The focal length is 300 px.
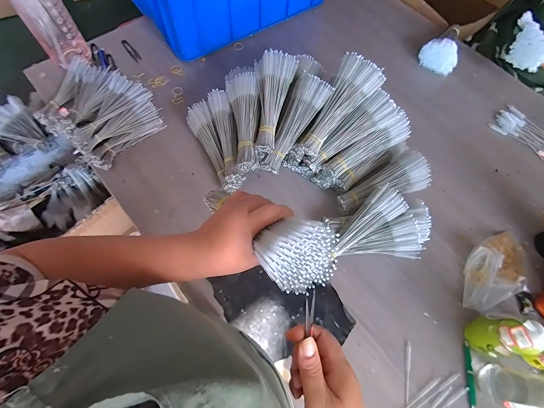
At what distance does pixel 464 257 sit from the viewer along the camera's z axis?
707 millimetres

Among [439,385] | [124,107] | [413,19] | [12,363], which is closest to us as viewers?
[12,363]

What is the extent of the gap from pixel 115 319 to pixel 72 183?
3.204 feet

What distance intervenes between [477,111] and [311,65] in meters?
0.577

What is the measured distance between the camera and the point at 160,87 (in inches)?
35.72

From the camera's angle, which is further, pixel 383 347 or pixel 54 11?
pixel 54 11

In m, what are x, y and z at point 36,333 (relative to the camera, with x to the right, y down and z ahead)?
(-0.163, 0.089, 0.211)

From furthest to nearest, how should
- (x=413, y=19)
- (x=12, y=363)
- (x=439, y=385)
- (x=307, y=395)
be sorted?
(x=413, y=19) > (x=439, y=385) > (x=307, y=395) > (x=12, y=363)

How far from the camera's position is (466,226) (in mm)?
756

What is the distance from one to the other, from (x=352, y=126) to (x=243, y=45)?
0.536 m

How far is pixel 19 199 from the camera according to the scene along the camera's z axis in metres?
1.047

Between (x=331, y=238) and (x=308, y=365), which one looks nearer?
(x=308, y=365)

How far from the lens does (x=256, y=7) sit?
950mm

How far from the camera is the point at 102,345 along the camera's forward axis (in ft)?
0.725

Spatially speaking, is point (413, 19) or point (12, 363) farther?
point (413, 19)

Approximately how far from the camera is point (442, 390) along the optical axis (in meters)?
0.601

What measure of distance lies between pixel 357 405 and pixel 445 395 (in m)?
0.467

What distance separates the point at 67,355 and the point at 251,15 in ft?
3.399

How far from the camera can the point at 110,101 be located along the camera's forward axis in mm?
779

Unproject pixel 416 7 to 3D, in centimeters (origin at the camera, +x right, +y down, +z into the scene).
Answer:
(52.7, -71.4, 109.0)

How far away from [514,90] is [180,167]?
1081 mm

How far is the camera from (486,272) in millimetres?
681

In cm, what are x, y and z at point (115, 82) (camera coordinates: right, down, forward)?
(-41.2, -31.9, 80.1)
